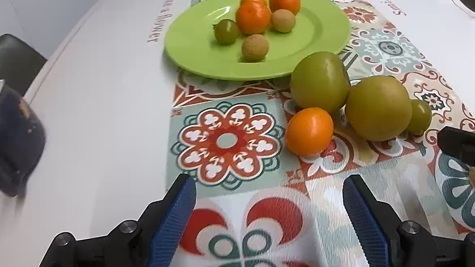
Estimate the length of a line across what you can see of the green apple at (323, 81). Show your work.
Actual span ≈ 4.6 cm
Edges: (290, 74), (350, 87)
Apparent span = sqrt((350 - 290)^2 + (87 - 74)^2) = 61 px
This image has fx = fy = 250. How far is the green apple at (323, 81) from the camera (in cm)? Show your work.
Distance = focal length * actual span / apparent span = 250 * 4.6 / 61 = 18.9 cm
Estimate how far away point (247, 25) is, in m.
0.268
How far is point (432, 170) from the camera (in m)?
0.164
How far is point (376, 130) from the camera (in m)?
0.165
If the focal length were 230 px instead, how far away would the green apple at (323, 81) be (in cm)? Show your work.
Distance = focal length * actual span / apparent span = 230 * 4.6 / 61 = 17.3 cm
